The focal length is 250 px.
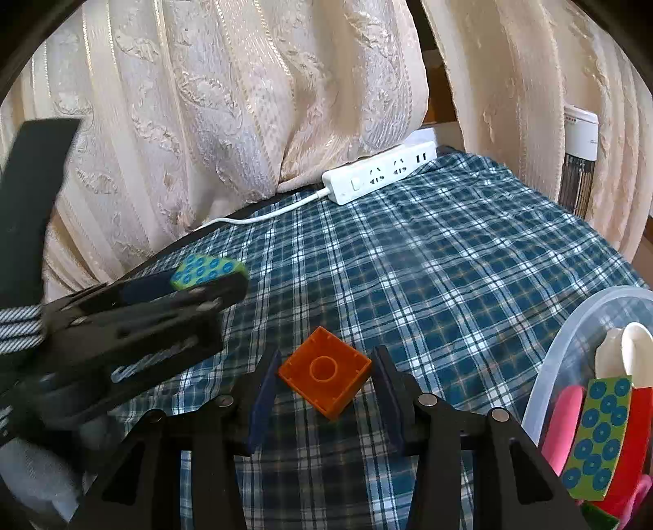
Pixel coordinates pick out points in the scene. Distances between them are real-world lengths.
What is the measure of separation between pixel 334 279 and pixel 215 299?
122mm

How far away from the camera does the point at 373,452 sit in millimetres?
114

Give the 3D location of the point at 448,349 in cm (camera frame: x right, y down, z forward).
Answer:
(7.5, 3.9, 14.2)

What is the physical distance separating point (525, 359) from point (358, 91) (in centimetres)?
31.1

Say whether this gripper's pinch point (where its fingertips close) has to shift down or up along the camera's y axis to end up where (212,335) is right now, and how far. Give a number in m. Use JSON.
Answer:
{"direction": "up", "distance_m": 0.019}

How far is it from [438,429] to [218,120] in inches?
14.61

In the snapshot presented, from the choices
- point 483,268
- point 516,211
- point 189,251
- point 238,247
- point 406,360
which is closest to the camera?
point 406,360

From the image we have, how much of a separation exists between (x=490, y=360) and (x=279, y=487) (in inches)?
5.78

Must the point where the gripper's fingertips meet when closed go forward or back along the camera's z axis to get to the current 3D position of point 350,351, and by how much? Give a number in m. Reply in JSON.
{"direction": "back", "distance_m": 0.019}

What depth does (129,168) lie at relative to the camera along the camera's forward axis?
0.320 meters

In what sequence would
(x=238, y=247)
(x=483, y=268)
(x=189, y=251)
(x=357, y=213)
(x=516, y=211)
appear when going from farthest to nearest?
(x=189, y=251) > (x=238, y=247) > (x=357, y=213) > (x=516, y=211) > (x=483, y=268)

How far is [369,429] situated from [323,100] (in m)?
0.428

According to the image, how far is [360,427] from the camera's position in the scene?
12.7 centimetres

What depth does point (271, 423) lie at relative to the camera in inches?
5.62

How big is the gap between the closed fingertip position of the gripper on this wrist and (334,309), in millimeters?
71

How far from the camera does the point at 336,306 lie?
19.8cm

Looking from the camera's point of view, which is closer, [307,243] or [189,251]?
[307,243]

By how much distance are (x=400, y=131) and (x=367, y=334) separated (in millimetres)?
276

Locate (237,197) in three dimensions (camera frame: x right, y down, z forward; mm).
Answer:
(-157, -155, 394)

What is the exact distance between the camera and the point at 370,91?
223 mm

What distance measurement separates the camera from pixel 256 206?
408mm

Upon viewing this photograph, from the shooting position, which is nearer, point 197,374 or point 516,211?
point 197,374

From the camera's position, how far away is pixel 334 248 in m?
0.258

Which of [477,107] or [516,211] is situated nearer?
[516,211]

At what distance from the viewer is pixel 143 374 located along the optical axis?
6.2 cm

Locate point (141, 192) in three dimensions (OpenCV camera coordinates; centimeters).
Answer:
(-35.6, -18.1, 35.6)

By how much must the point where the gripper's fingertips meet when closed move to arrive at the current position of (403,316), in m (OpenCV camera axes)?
(0.052, -0.016, 0.041)
